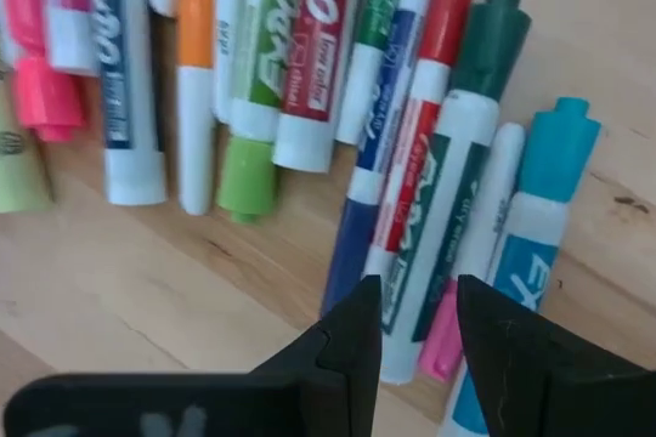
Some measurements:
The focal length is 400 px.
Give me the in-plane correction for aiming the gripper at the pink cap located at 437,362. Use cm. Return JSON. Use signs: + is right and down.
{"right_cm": 0.8, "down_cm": 3.3}
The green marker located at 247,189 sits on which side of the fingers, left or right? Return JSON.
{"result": "left"}
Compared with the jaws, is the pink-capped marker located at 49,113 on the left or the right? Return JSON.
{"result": "left"}
